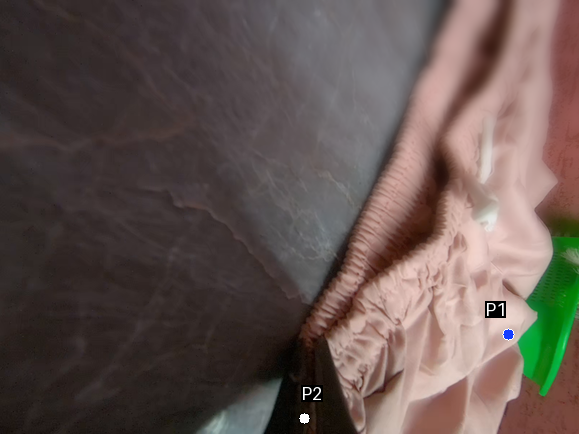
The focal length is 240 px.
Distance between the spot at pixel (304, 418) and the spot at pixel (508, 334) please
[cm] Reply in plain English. Looks like 24.1cm.
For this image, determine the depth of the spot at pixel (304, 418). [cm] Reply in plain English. I'd estimate 7.2cm.
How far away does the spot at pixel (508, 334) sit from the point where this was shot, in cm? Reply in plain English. 20.6cm or so.
